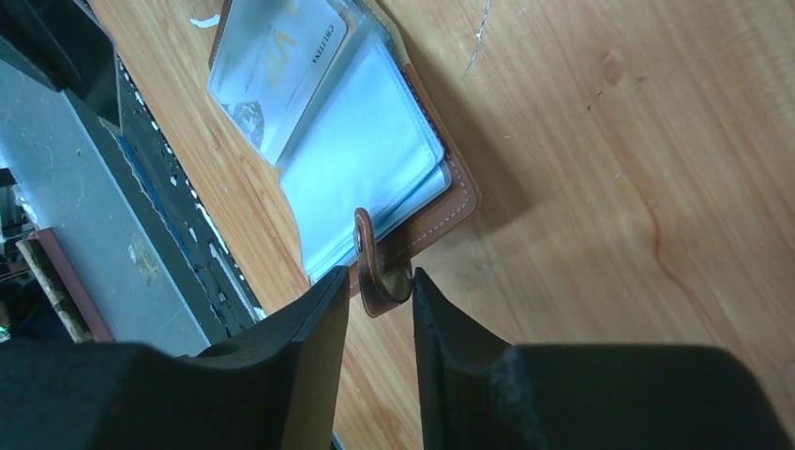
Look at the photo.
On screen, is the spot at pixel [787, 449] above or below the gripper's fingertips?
below
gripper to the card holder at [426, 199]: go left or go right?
right
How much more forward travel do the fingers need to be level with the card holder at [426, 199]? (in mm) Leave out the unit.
11
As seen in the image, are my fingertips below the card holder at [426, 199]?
yes
